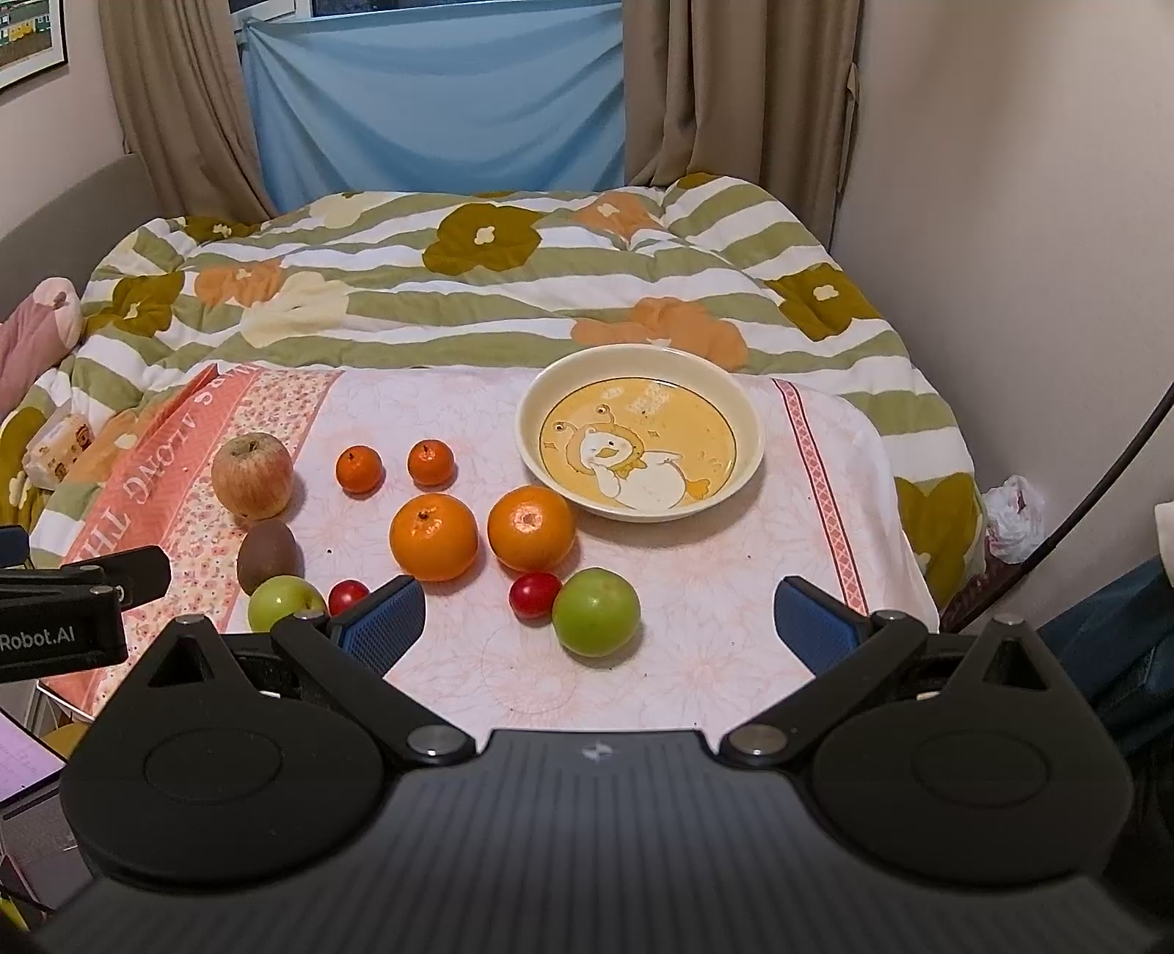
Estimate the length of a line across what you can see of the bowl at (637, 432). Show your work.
Real span ≈ 19.4 cm
Edges: (515, 433), (764, 433)
Span in pixels = 764 − 515 = 249 px
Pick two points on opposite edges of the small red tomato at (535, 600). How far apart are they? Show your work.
Real span ≈ 2.9 cm
Edges: (535, 573), (535, 618)
Span in pixels = 618 − 573 = 45 px
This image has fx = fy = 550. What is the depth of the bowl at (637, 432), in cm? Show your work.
Depth = focal length × real span ÷ span in pixels = 550 × 19.4 ÷ 249 = 42.9 cm
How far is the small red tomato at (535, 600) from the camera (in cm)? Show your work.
Depth = focal length × real span ÷ span in pixels = 550 × 2.9 ÷ 45 = 35.4 cm
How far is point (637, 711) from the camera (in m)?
0.30
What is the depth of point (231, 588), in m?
0.34
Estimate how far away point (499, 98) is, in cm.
129.7
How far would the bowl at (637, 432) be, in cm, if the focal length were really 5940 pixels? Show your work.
Depth = focal length × real span ÷ span in pixels = 5940 × 19.4 ÷ 249 = 462.8 cm
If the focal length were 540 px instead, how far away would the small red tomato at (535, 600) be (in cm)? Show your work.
Depth = focal length × real span ÷ span in pixels = 540 × 2.9 ÷ 45 = 34.8 cm
